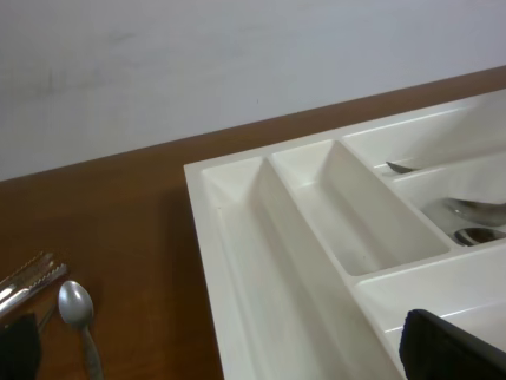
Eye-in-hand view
| required lateral move for the metal spoon seen at (487, 214) | right |
| gripper advance to level with the metal spoon seen at (487, 214) | 235 mm |
